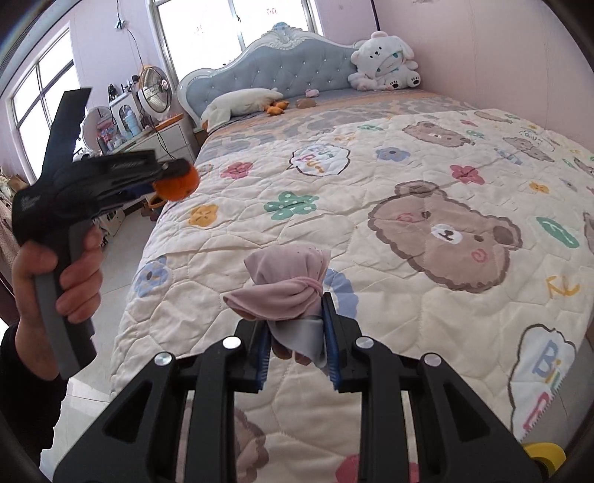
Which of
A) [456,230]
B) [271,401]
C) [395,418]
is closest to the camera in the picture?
[395,418]

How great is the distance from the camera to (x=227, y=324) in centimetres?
21.6

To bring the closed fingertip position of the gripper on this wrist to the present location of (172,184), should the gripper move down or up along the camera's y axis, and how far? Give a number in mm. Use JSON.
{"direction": "up", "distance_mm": 95}

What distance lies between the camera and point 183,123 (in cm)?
148.9

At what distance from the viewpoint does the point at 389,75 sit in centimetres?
148.0

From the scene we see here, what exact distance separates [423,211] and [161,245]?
0.426 metres

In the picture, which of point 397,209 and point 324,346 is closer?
point 324,346

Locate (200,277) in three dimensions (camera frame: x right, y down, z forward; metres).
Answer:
(-0.127, 0.047, 0.274)

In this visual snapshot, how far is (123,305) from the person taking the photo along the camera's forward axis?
109.3 cm

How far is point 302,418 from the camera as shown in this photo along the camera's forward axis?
0.460ft

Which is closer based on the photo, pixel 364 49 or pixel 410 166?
pixel 410 166

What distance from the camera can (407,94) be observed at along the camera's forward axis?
4.282 feet

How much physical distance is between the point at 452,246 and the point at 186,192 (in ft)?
1.029

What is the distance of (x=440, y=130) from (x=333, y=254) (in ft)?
2.057

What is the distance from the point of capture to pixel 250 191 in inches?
17.16

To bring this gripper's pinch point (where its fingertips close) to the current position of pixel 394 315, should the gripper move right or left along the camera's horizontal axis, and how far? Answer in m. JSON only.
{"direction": "right", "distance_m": 0.089}

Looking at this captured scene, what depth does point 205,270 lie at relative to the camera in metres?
0.282

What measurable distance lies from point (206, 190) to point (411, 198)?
40.9 cm

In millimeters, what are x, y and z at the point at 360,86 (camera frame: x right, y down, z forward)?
(522, -1312, 1557)

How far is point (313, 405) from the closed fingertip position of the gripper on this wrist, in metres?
0.096

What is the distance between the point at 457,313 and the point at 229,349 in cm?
21.1

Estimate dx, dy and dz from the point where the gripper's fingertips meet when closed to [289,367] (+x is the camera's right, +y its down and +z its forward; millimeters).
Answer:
(-9, 72, 46)

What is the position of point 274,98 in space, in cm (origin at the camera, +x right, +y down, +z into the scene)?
(-18.1, -107.0, 147.0)

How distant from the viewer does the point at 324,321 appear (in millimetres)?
100

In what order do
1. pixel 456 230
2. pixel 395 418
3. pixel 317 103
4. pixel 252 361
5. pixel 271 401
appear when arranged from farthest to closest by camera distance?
pixel 317 103 → pixel 456 230 → pixel 271 401 → pixel 252 361 → pixel 395 418

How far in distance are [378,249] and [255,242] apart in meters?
0.165
